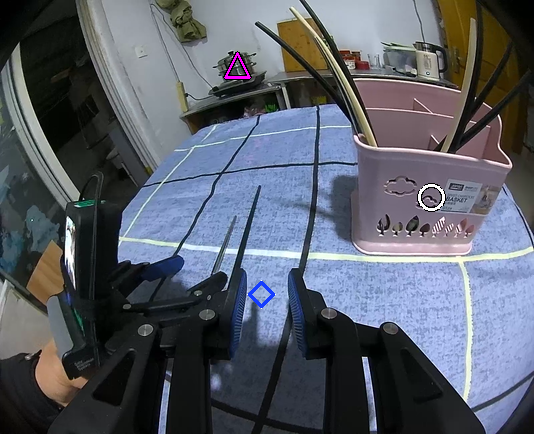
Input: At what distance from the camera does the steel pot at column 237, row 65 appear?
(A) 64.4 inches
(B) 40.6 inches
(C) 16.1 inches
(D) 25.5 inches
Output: (B) 40.6 inches
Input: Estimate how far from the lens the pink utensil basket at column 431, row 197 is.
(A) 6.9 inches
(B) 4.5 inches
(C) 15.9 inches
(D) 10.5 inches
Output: (B) 4.5 inches
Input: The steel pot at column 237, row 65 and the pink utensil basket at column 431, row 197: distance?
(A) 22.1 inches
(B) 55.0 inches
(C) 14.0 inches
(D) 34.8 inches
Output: (B) 55.0 inches
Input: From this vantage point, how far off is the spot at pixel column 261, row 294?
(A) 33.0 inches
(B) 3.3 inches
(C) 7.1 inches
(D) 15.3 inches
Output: (C) 7.1 inches
